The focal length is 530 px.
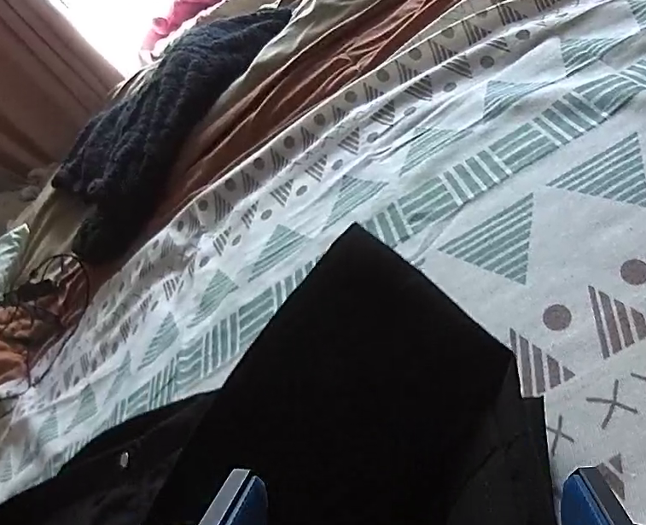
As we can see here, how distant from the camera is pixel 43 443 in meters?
0.554

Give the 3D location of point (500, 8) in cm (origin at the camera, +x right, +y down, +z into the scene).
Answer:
(17.7, -28.1, 50.1)

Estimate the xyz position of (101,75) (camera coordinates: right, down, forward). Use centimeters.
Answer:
(-63.6, -53.8, 133.5)

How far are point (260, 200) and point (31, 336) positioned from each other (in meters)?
0.587

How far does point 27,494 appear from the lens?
366mm

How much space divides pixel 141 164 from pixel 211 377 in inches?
19.17

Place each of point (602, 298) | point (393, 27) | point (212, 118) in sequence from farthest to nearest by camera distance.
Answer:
point (212, 118), point (393, 27), point (602, 298)

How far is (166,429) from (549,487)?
25.3cm

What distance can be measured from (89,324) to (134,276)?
118 millimetres

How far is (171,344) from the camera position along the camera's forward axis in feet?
1.549

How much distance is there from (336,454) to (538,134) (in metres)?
0.257

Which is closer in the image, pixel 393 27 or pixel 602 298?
pixel 602 298

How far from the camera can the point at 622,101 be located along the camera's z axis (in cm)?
29.6

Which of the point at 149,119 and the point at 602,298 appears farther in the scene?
the point at 149,119

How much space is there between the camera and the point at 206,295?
0.490 m

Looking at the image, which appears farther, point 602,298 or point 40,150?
point 40,150

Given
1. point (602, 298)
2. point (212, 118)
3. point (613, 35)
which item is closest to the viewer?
point (602, 298)

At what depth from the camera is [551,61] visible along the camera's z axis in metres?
0.385

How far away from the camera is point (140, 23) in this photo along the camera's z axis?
158.7cm

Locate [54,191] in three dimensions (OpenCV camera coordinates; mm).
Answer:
(-639, -185, 1130)

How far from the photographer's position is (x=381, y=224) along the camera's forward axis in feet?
1.229

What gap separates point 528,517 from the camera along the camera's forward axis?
0.507ft

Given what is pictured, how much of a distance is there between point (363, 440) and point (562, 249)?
14.2 centimetres
